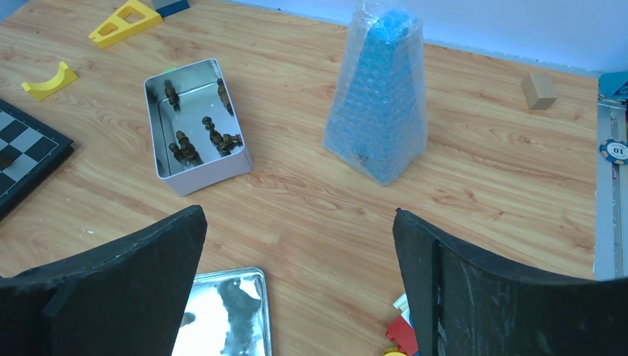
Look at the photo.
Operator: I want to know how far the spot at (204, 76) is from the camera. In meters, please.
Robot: around 0.508 meters
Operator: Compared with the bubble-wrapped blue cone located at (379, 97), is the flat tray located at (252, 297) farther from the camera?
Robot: yes
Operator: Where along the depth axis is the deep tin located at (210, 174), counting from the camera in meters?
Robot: around 0.411 meters
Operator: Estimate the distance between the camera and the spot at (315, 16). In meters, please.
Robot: around 0.599 meters
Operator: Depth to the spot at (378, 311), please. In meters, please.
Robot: around 0.343 meters
